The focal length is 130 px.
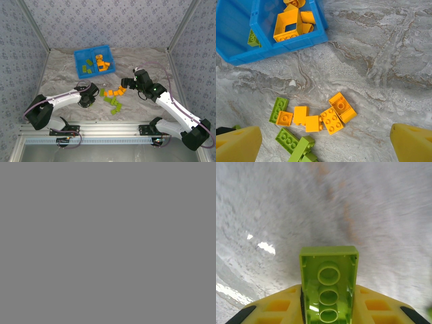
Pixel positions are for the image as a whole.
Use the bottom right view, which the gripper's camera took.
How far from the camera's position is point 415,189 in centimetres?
9.2

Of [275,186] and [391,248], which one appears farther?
[391,248]

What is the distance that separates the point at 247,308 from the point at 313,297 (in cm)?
3.8

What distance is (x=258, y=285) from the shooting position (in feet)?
0.334

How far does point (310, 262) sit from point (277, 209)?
0.041 m

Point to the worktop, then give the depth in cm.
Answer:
[378, 212], 9.4 cm

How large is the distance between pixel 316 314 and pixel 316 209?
2.78 inches

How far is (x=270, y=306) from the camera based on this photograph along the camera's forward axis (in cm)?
6.6

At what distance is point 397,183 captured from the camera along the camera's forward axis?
0.293 ft

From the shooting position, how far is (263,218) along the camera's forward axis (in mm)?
87

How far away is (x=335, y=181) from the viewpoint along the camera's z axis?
8.4 cm

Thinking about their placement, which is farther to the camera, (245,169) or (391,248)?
(391,248)

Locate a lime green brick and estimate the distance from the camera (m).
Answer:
[329,270], 0.080 m

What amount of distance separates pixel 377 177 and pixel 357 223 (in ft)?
0.106

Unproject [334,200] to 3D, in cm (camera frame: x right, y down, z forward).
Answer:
(0.6, -2.9, 8.8)

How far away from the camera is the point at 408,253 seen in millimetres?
108

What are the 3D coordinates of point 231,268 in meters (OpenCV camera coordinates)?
(-0.068, 0.018, 0.095)

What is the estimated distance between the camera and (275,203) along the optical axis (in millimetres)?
84
